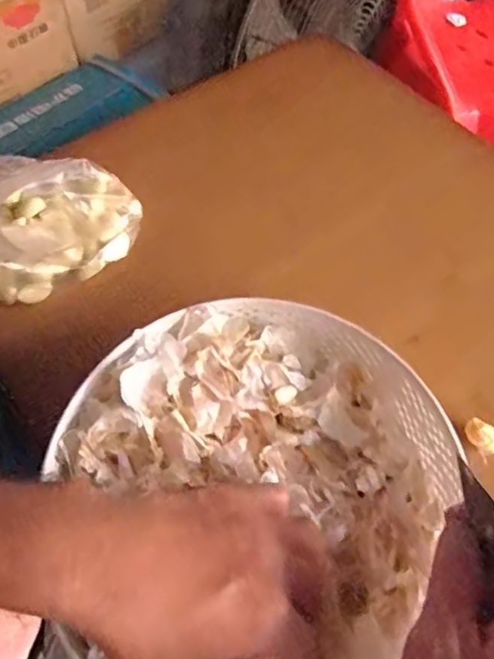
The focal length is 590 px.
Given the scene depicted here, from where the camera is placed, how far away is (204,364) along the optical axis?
385 mm

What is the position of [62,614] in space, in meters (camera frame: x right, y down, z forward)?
(-0.078, 0.117, 0.260)

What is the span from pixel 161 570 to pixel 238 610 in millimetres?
38

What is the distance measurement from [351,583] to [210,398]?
127 mm

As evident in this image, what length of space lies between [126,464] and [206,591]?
0.368ft

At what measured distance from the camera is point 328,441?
15.92 inches

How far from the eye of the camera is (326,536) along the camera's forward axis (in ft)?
1.169

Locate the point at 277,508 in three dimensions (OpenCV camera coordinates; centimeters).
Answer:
(1.5, 9.3, 33.1)

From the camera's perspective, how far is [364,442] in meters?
0.391

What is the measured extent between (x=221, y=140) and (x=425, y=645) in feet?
1.583

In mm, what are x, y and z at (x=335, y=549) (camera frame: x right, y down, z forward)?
(48, 121, 355)

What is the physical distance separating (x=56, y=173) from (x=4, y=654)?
51.2 cm

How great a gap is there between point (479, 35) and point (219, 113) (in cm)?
64.9

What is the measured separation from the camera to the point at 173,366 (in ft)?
1.231

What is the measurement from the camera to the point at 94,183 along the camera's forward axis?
1.564 feet

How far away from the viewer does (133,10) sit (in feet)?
2.847

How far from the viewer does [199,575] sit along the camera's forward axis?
10.78 inches

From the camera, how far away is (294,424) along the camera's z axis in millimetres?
397
